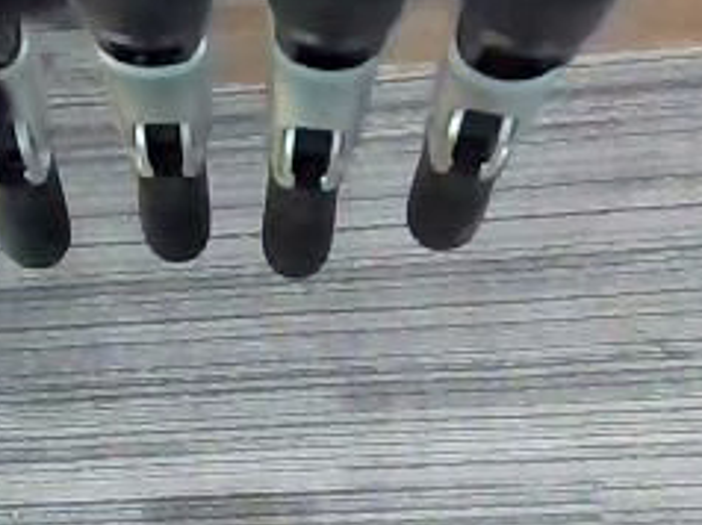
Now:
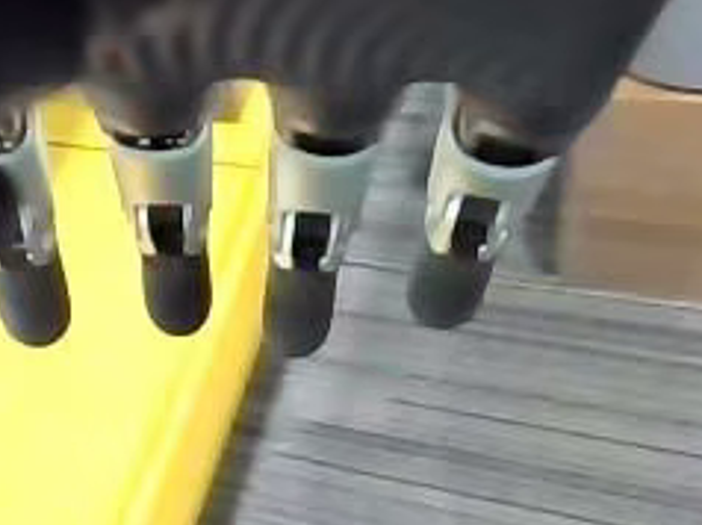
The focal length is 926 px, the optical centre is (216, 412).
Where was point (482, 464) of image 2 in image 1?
[138, 290]
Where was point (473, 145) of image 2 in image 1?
on the gripper
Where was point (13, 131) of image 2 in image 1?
on the gripper
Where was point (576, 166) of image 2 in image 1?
out of view
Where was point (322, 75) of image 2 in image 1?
on the gripper
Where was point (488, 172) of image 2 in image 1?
on the gripper
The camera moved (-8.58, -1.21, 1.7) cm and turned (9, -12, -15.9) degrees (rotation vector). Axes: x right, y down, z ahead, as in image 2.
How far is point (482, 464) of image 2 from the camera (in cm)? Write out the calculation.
In image 1: (138, 290)
Lens distortion: small
Without the rotation = (138, 290) rotated by (-9, 12, 15.9) degrees = (347, 445)
Parallax in x = 347 − 482 = -135 px
Pixels from centre = 347 − 216 = 131 px
Depth = (focal length × move right − pixels from centre × move ahead) / parallax = (926 × (-8.58) − 131 × 1.7) / (-135) = (-7945.08 − 222.7) / (-135) = -8167.78 / (-135) = 60.5 cm
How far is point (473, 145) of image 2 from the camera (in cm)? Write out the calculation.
In image 1: it moves with the camera, so can't triangulate
Estimated depth ≈ 14.3 cm
